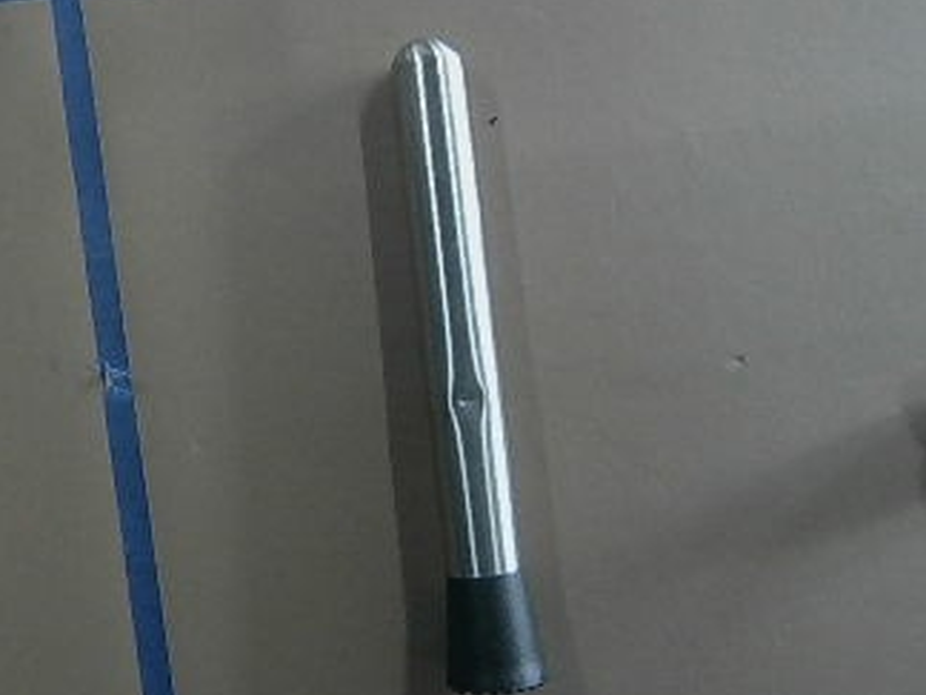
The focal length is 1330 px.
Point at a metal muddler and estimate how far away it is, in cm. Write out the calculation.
Pixel: (493, 642)
Endpoints: (441, 42), (497, 694)
Size in the image = sqrt((497 - 441)^2 + (694 - 42)^2) = 654 px
Actual size ≈ 20.6 cm
Distance = focal length * actual size / size in the image = 1330 * 20.6 / 654 = 41.9 cm
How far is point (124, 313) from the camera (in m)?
0.436
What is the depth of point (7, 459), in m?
0.430
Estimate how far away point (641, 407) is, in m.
0.444
